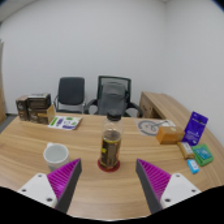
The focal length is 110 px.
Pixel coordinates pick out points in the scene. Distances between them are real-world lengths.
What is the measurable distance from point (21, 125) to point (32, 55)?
5.130 feet

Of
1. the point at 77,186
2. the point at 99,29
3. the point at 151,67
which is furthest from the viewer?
the point at 151,67

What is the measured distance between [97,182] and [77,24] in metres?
1.90

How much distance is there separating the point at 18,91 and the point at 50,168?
2146mm

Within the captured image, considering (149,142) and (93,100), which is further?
(93,100)

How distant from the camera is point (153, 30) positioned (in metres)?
1.37

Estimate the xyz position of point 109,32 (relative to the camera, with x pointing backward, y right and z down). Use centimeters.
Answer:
(-137.5, -2.3, -119.2)

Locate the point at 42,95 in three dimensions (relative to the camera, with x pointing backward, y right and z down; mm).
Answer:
(-553, -392, -97)

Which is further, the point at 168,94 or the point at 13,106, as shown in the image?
the point at 13,106

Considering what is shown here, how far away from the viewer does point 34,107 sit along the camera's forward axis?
549mm

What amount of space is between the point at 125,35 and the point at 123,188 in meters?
1.78

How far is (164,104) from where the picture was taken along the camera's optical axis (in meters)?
1.14

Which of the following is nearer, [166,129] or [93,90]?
[166,129]

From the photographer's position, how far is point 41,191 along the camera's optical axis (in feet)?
0.19

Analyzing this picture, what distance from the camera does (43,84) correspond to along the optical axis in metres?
1.62

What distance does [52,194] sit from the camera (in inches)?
2.32

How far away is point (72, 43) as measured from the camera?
1.41 meters

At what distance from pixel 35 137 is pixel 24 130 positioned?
4.67 inches

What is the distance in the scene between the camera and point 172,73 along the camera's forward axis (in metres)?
1.44

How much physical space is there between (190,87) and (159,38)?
0.98 meters

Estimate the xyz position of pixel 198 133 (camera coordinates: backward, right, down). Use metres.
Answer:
(-0.521, 0.519, 0.120)

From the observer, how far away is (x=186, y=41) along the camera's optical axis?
978mm

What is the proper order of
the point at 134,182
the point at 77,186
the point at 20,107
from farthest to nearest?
the point at 20,107 > the point at 134,182 > the point at 77,186
